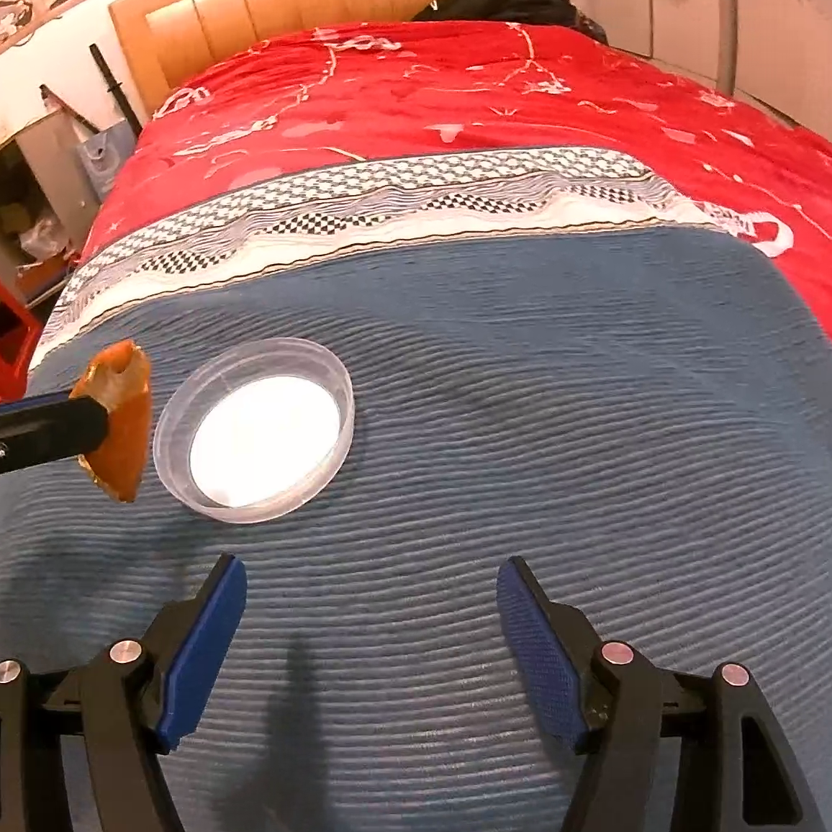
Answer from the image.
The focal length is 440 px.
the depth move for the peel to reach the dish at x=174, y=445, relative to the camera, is farther
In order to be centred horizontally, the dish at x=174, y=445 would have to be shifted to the right.
